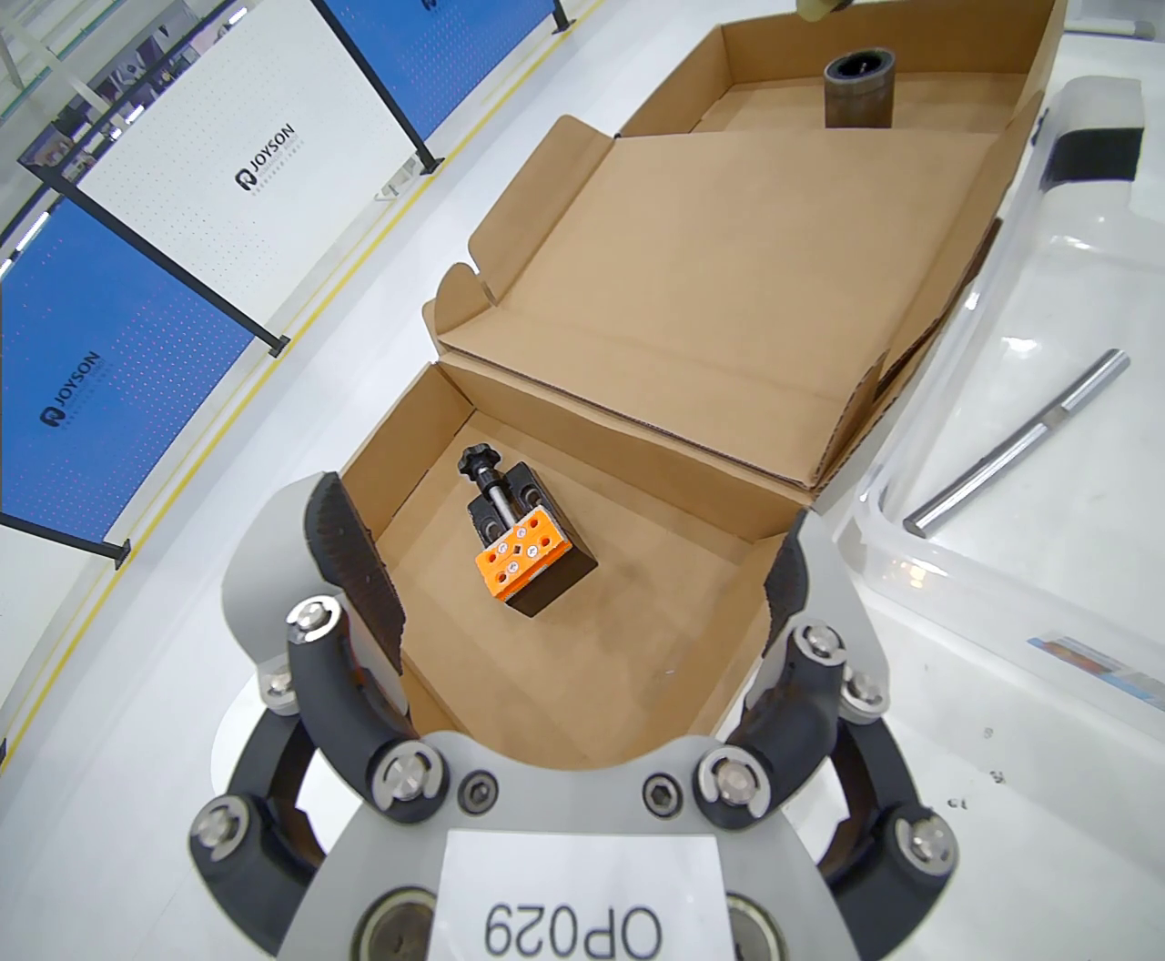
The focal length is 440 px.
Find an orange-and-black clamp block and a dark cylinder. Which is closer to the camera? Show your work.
Orange-and-black clamp block: at (535, 555), depth ~ 25.7 cm
Dark cylinder: at (859, 81), depth ~ 29.6 cm
Depths: 25.7 < 29.6
Closer: orange-and-black clamp block
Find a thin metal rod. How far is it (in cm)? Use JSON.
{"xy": [985, 471], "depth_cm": 21.3}
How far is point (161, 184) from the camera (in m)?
1.690
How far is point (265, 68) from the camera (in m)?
1.757
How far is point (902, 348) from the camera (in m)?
0.183
